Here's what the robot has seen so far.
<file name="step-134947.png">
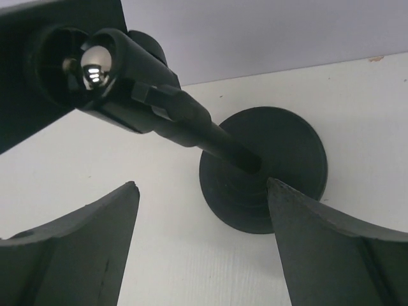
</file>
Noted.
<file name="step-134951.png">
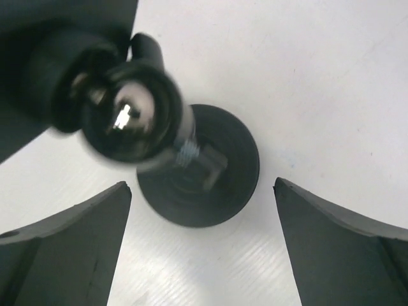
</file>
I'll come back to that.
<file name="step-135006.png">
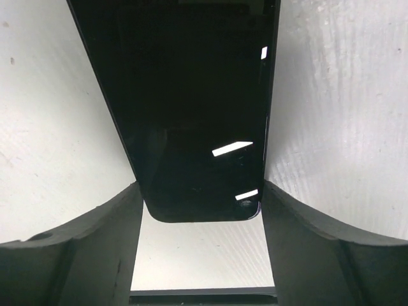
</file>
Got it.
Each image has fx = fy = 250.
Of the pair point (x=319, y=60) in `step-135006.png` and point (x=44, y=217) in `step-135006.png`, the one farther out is point (x=44, y=217) in `step-135006.png`.
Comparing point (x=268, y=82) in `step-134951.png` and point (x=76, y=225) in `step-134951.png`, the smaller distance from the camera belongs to point (x=76, y=225) in `step-134951.png`.
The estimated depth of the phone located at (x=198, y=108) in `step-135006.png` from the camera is 0.110 m.
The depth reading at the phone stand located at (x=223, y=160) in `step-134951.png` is 0.219 m.
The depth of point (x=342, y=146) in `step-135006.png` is 0.123 m.
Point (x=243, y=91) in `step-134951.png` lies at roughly 0.240 m from the camera.
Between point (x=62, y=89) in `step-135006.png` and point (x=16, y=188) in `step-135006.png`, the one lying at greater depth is point (x=16, y=188) in `step-135006.png`.
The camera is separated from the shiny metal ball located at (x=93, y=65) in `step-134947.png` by 0.077 m.
